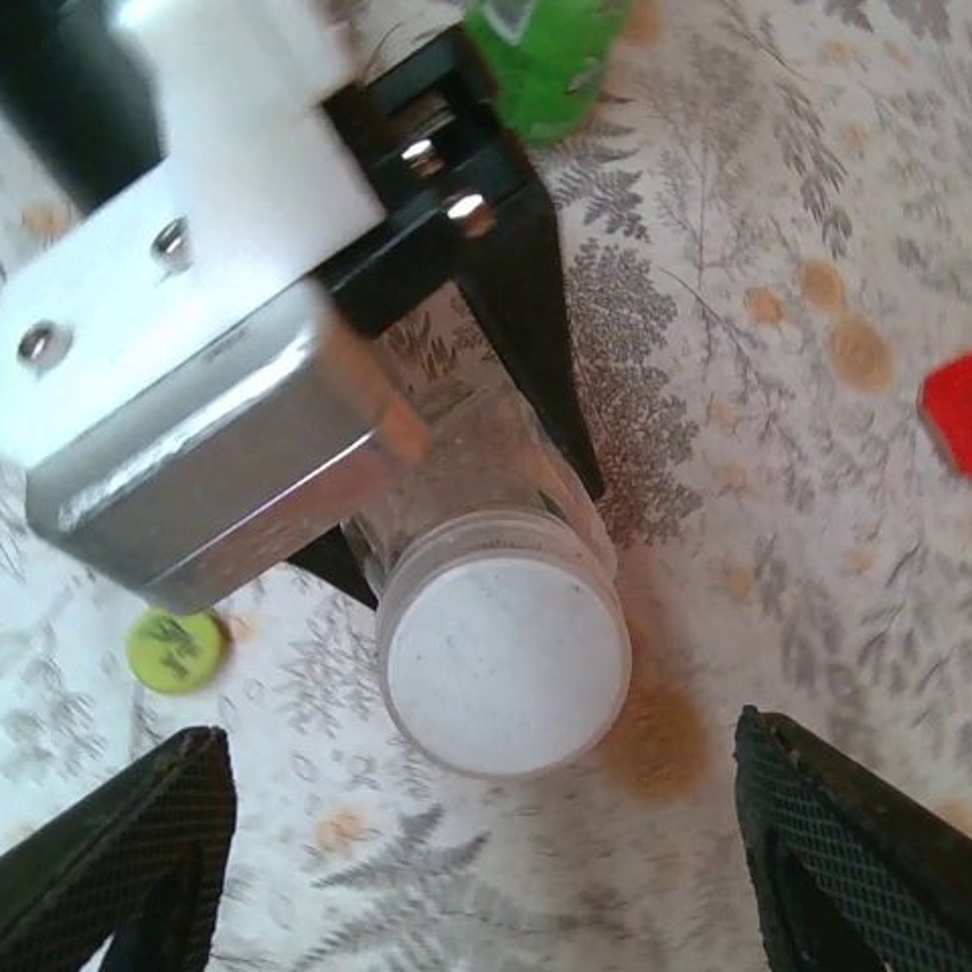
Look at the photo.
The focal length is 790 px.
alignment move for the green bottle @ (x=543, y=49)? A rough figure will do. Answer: 0.03 m to the right and 0.09 m up.
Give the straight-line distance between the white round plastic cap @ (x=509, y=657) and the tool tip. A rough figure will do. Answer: About 0.02 m.
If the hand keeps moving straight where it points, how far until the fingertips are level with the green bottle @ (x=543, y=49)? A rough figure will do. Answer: About 0.29 m.
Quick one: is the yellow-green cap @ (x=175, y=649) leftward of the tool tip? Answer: Yes.
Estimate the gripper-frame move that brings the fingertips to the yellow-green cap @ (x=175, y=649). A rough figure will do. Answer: 0.10 m to the left, 0.09 m down and 0.14 m forward.
